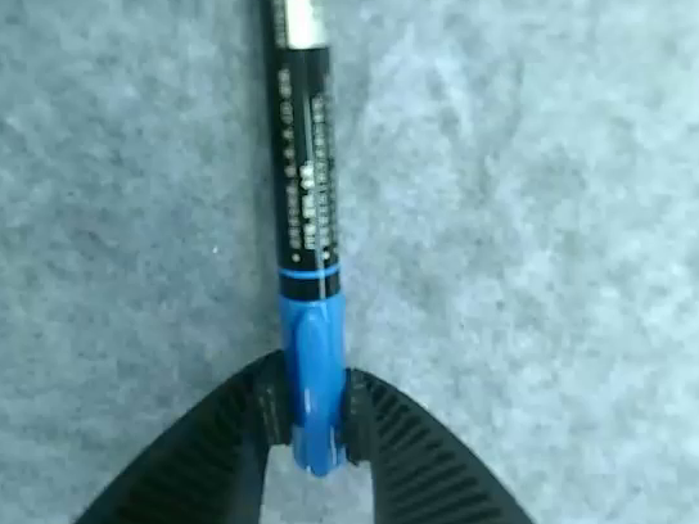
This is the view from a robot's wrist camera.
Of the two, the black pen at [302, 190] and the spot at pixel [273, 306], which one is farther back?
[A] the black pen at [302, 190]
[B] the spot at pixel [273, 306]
[B]
